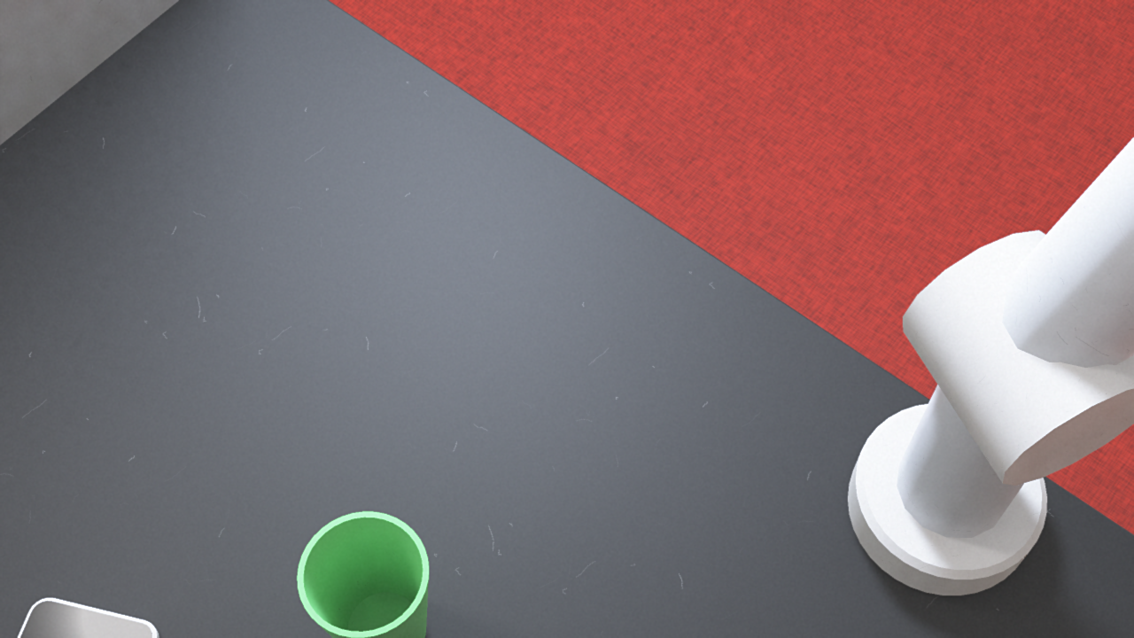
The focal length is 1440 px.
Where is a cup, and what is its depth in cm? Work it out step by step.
Pixel: (366, 578)
Opposite edges: (298, 575), (428, 575)
Apparent size = 428 − 298 = 130 px
Real size ≈ 6.7 cm
Distance = focal length × real size ÷ apparent size = 1440 × 6.7 ÷ 130 = 74.2 cm
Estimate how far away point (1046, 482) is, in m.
0.840
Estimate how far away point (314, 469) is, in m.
0.847
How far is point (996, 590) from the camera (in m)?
0.808
